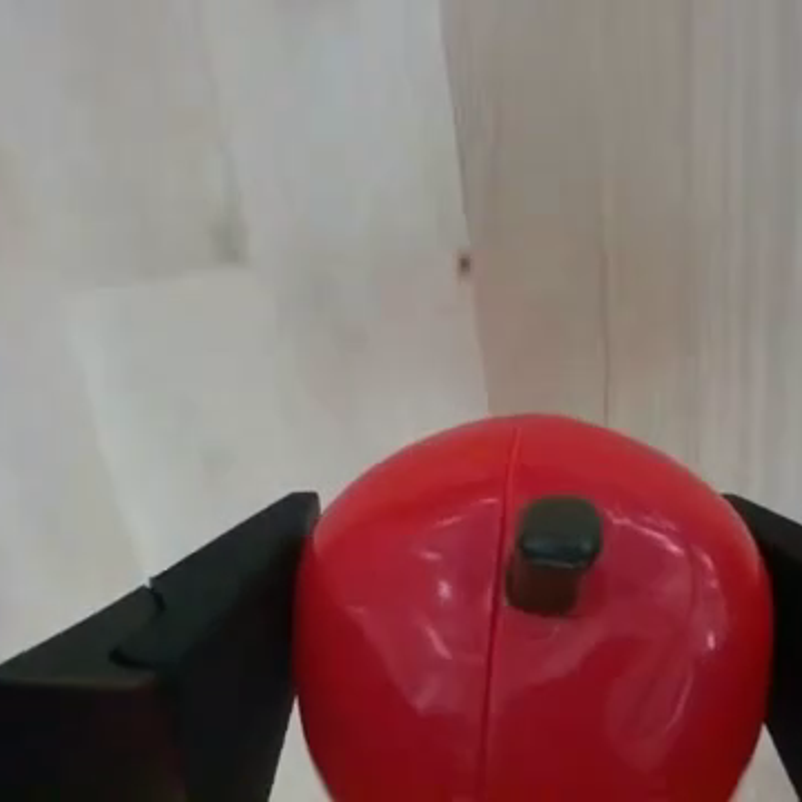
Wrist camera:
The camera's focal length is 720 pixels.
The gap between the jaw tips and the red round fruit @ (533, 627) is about 3.8cm.
